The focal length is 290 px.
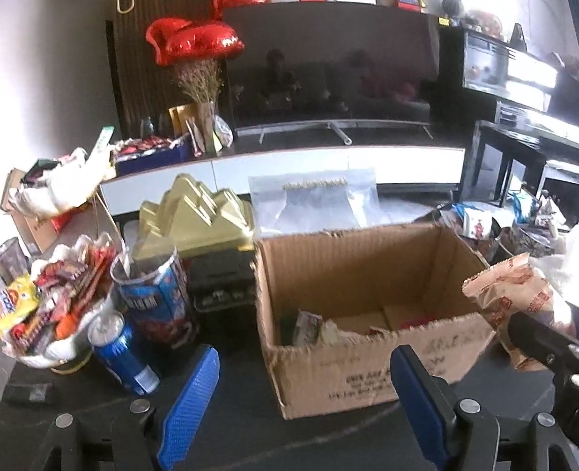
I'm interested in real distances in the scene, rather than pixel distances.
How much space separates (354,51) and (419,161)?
0.692m

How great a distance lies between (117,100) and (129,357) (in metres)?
3.818

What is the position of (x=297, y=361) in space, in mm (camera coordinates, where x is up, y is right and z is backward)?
(-95, 6, -204)

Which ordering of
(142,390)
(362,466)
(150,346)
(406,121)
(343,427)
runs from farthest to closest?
(406,121), (150,346), (142,390), (343,427), (362,466)

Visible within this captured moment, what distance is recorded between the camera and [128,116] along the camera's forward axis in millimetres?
1452

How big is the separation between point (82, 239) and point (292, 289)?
42.4 cm

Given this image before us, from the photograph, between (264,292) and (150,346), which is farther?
(150,346)

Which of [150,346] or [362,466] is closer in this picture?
[362,466]

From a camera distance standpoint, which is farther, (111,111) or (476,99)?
(111,111)

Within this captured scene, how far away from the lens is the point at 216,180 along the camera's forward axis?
1343 millimetres

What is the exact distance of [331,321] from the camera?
0.360 m

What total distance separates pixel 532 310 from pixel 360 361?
0.144 meters

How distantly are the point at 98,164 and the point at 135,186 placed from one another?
1062 millimetres

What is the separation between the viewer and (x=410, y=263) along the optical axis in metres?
0.352

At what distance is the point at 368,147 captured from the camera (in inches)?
51.20

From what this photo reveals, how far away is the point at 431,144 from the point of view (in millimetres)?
1334

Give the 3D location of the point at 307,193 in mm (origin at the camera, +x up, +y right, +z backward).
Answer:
(66, 28, -447)

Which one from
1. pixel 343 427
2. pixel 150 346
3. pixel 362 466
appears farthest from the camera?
pixel 150 346

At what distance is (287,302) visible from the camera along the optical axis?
36.8 centimetres

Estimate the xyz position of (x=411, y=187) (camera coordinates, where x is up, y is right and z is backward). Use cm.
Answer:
(27.1, 64.0, -142.6)

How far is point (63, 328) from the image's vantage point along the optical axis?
278 mm

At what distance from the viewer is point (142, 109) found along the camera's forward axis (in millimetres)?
1437

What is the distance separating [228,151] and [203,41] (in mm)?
564
